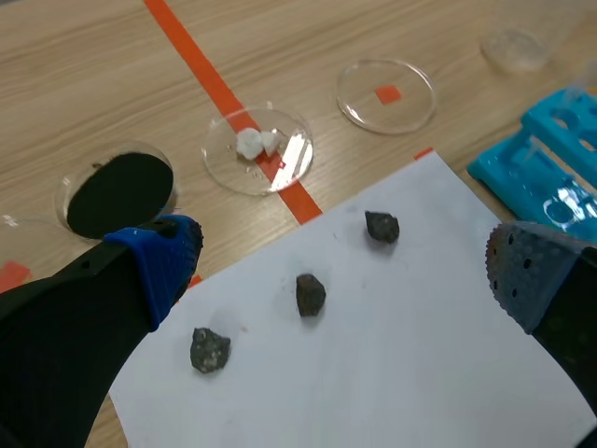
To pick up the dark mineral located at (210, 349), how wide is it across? 2.4 centimeters.
